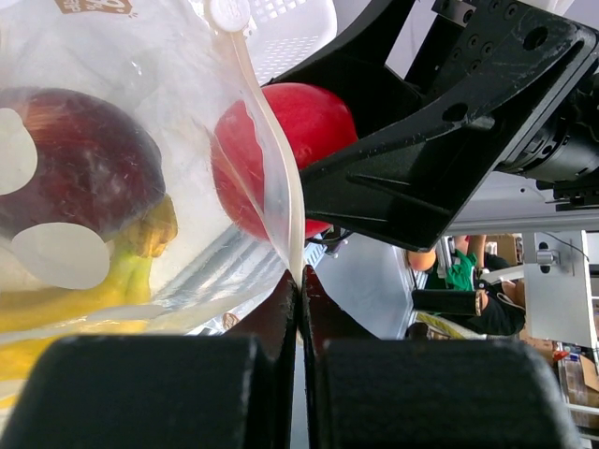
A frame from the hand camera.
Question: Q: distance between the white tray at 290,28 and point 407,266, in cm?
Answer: 71.4

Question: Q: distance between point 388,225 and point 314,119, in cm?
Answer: 5.7

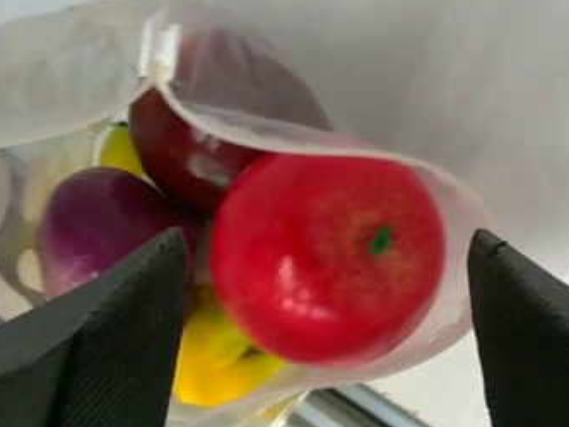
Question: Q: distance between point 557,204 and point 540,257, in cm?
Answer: 2.7

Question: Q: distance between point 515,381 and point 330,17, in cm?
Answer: 29.1

